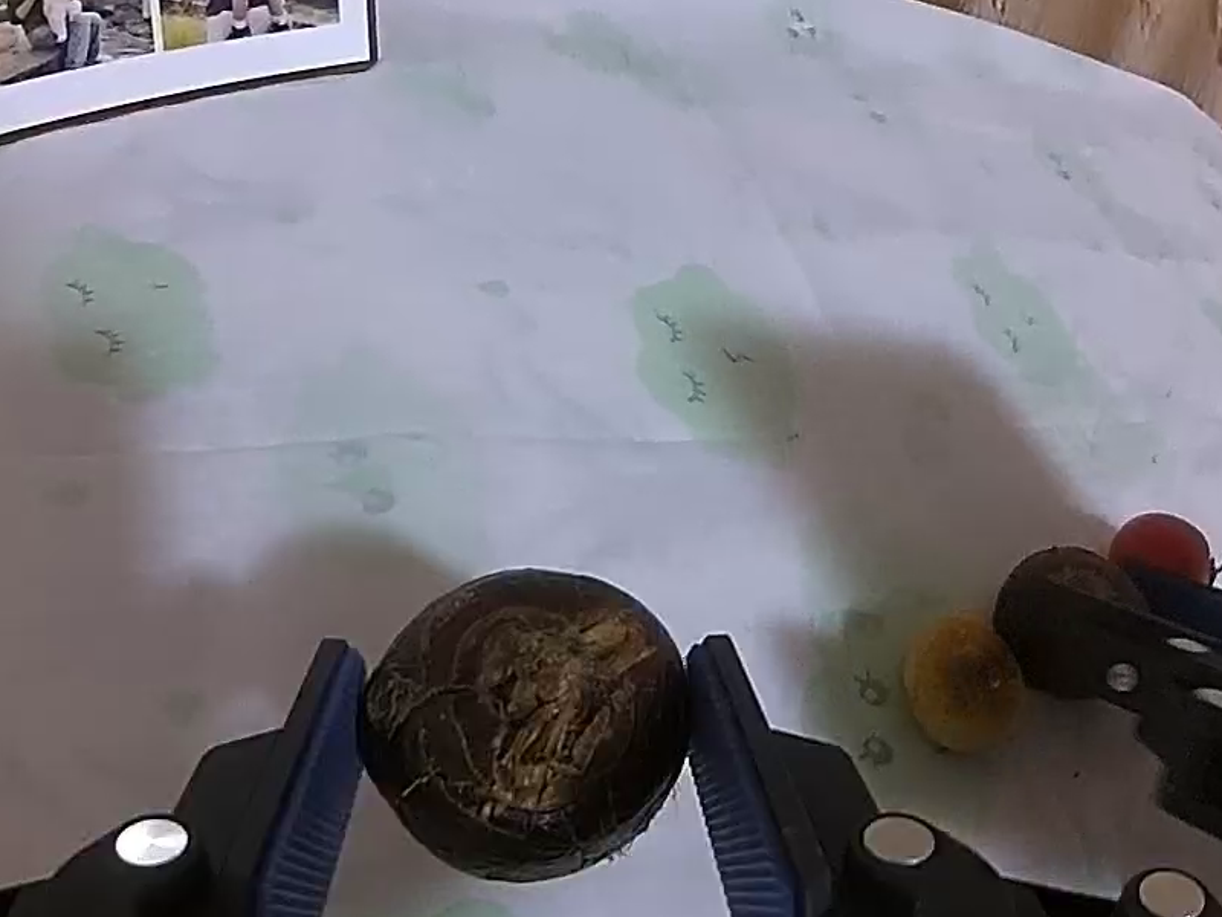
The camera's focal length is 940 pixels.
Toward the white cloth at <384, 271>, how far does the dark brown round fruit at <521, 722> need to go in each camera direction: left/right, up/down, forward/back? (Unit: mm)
Left by 39 millimetres, up by 75 millimetres, forward by 151 millimetres
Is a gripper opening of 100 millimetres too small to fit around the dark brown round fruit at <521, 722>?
No
